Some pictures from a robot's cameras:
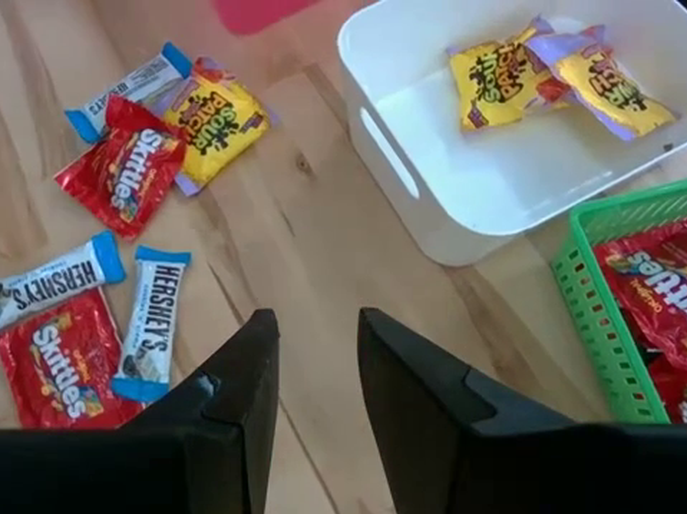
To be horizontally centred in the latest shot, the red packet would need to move right.
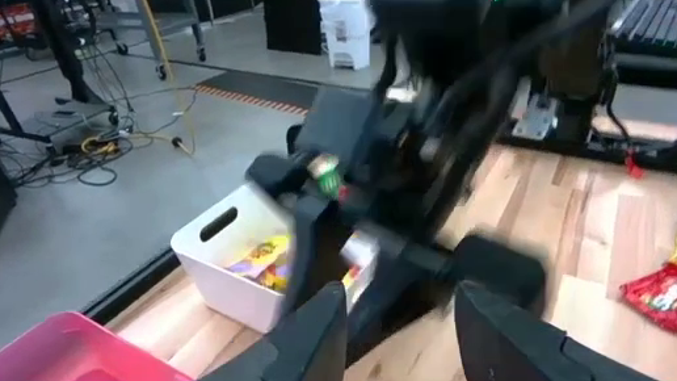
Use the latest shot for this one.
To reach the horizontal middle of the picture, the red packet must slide left.
